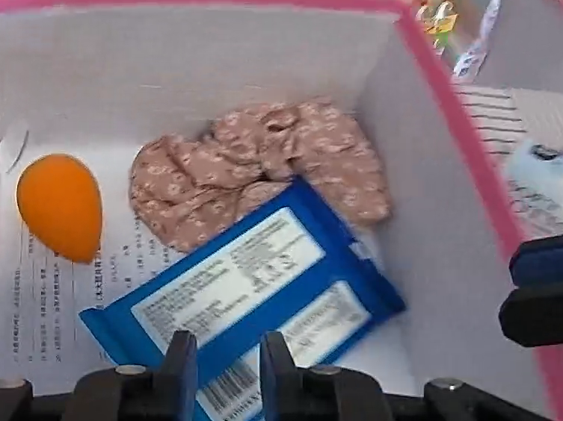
Suppose someone at the camera is told the blue wipes pack at pixel <288, 269> is leftward of the orange ball at pixel <56, 188>. Were they told the truth?
Answer: no
Suppose the blue wipes pack at pixel <288, 269> slid a tiny bit left within the picture. Would its on-screen distance from the orange ball at pixel <56, 188> grow?
Answer: no
